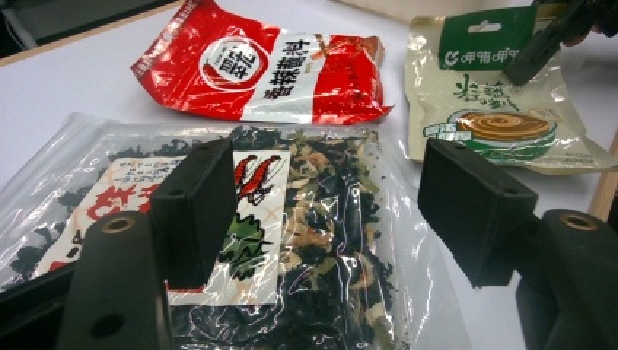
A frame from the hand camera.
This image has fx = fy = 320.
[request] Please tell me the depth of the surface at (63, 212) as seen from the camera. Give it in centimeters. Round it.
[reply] about 18 centimeters
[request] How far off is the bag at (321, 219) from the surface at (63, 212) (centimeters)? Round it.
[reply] about 15 centimeters
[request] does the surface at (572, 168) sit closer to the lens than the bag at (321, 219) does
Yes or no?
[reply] no
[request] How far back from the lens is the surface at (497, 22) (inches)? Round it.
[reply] about 11 inches
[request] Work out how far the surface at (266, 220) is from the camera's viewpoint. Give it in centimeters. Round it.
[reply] about 16 centimeters
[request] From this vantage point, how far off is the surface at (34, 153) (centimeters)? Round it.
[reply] about 24 centimeters
